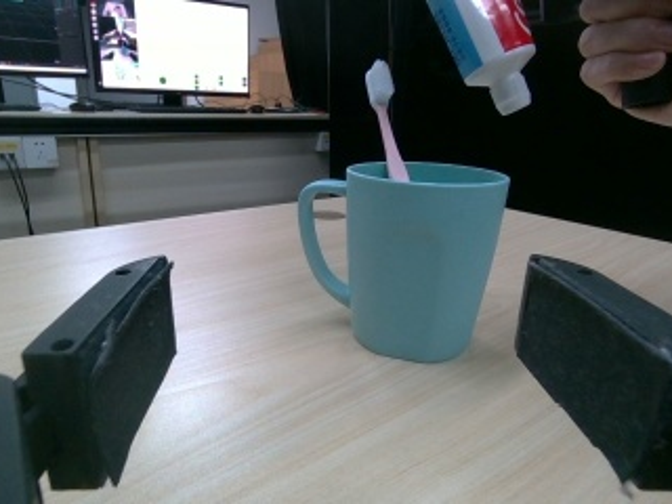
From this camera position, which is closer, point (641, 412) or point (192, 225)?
point (641, 412)

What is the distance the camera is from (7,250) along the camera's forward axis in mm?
391

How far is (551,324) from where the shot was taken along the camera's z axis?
0.299ft

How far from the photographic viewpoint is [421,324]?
24.8cm

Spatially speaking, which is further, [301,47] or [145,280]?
[301,47]

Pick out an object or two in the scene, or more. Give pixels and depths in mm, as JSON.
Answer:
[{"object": "pink toothbrush", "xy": [385, 120], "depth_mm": 300}, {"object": "mug", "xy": [416, 257], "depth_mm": 233}]

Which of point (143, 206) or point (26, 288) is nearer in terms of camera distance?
point (26, 288)

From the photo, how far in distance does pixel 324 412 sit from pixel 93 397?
161mm

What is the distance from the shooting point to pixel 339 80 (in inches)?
56.20

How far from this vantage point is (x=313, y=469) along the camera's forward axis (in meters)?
0.179

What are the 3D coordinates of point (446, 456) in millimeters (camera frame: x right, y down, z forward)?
(45, 84, 191)

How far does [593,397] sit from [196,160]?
5.335 feet

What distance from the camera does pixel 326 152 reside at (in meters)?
1.956

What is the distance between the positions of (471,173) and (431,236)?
0.075 meters

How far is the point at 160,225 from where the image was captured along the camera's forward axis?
0.493 meters

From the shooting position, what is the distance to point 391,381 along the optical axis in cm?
24.0

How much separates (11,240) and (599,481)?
492 millimetres

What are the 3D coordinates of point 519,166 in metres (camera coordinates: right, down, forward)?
(0.527, -0.246, 1.358)
